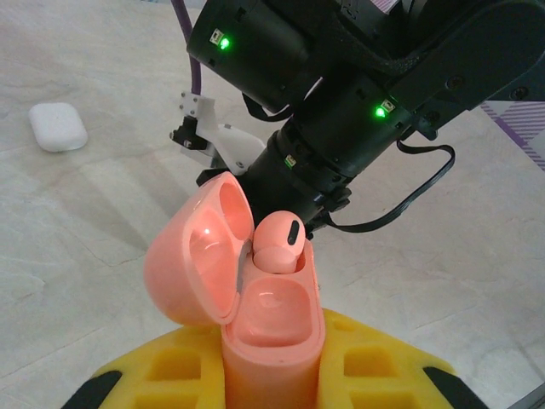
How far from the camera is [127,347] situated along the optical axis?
0.250m

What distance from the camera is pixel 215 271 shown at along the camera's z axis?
7.2 cm

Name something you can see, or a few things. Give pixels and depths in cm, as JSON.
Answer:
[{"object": "open pink charging case", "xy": [191, 265], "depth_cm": 5.7}]

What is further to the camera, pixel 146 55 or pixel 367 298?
pixel 146 55

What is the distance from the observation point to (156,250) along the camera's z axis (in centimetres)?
6.1

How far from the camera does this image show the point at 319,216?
0.797ft

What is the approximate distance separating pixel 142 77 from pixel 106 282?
0.288m

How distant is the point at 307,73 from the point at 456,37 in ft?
0.218

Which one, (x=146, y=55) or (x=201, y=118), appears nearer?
(x=201, y=118)

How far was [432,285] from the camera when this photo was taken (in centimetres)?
38.1

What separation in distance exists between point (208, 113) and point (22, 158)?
0.203 metres

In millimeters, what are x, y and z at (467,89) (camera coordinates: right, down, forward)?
(86, -50, 144)

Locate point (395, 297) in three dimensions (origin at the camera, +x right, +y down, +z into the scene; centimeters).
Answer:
(13.6, 9.8, 35.5)

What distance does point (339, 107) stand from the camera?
0.179 meters

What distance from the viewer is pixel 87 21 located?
0.473 meters

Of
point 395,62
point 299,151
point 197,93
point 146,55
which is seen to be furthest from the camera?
point 146,55

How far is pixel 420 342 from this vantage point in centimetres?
33.1
